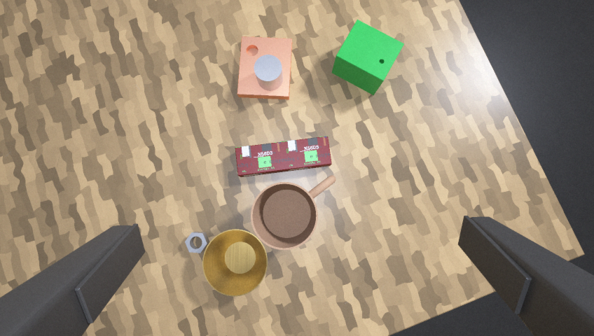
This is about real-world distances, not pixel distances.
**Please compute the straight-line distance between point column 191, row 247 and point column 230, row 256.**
5 centimeters.

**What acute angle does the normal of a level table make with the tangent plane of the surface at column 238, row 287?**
29 degrees.

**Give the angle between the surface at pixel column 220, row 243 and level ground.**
60 degrees.

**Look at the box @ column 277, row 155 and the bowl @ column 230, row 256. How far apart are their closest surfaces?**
7 centimeters.

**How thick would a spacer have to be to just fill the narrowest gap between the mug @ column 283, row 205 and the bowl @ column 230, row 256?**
1 centimeter.

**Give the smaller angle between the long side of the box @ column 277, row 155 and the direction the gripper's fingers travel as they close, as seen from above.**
6 degrees.

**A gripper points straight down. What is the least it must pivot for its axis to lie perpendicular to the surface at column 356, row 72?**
90 degrees.

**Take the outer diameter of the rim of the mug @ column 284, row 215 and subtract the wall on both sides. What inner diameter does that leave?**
7 centimeters.

